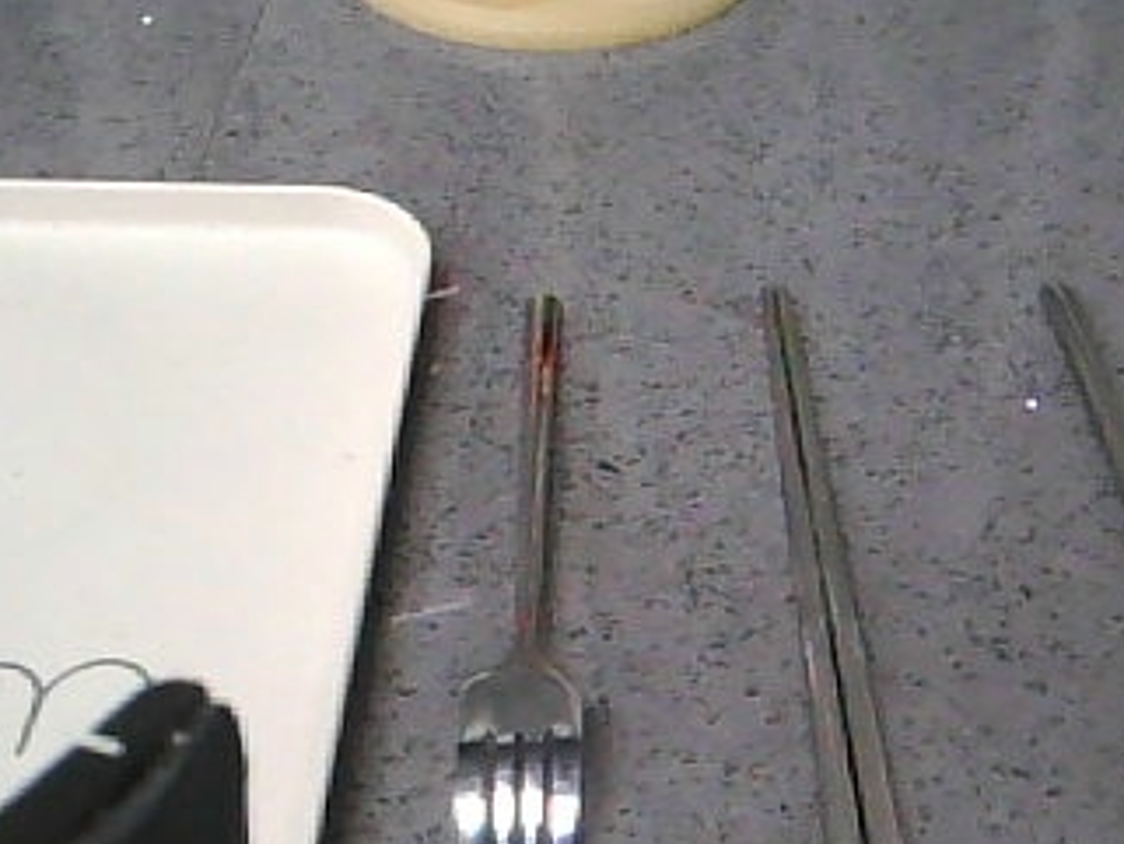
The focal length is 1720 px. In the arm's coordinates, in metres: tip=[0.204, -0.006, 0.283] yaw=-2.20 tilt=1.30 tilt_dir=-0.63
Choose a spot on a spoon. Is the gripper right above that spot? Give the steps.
Spoon: at (1118, 471)
Where the gripper would land: below the image
Error right in the image ~ 0.090 m
Error up in the image ~ 0.229 m
Image right, in the arm's axes = (cos(yaw), sin(yaw)) = (cos(-2.20), sin(-2.20)) = (-0.589, -0.808)
Image up, in the arm's axes = (-sin(yaw), cos(yaw)) = (0.808, -0.589)
Move = error right * image right + error up * image up = 0.090 * (-0.589, -0.808) + 0.229 * (0.808, -0.589) = (0.132, -0.208) m
New position = tip + move = (0.204, -0.006) + (0.132, -0.208) = (0.336, -0.214) m
Distance to move = sqrt(0.132**2 + (-0.208)**2) = 0.246 m
Lined up (within 0.02 m)? 0.246 >= 0.02, so no
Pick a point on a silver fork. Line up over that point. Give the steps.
Silver fork: at (530, 681)
Where the gripper would land: below the image
Error right in the image ~ -0.040 m
Error up in the image ~ 0.157 m
Image right, in the arm's axes = (cos(yaw), sin(yaw)) = (cos(-2.20), sin(-2.20)) = (-0.589, -0.808)
Image up, in the arm's axes = (-sin(yaw), cos(yaw)) = (0.808, -0.589)
Move = error right * image right + error up * image up = -0.040 * (-0.589, -0.808) + 0.157 * (0.808, -0.589) = (0.150, -0.060) m
New position = tip + move = (0.204, -0.006) + (0.150, -0.060) = (0.354, -0.066) m
Distance to move = sqrt(0.150**2 + (-0.060)**2) = 0.162 m
Lined up before the move (within 0.02 m)? 0.162 >= 0.02, so no
